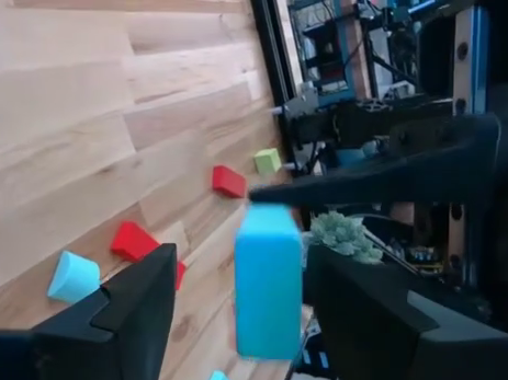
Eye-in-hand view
Work out how far the gripper fingertips are from the small teal block located at (76, 275). Give it in centimetres.
20
Would moving the gripper 14 centimetres in its pointing direction leave it still before the red block located at (134, 244)? (Y/N)
Y
So is the red block located at (134, 244) left of the fingers, or right of them?
left
